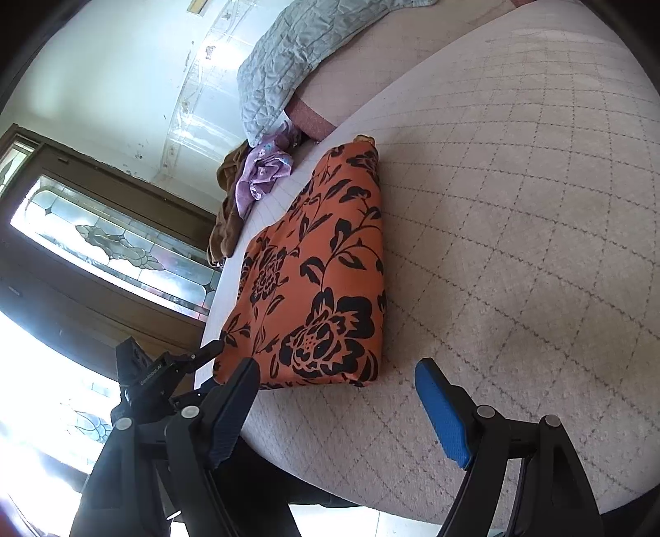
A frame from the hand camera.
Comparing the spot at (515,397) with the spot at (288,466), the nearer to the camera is the spot at (515,397).
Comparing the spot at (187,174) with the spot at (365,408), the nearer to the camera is the spot at (365,408).
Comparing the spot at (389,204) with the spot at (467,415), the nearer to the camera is the spot at (467,415).
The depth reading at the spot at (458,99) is 23 cm.
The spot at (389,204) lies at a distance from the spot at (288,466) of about 31 cm.
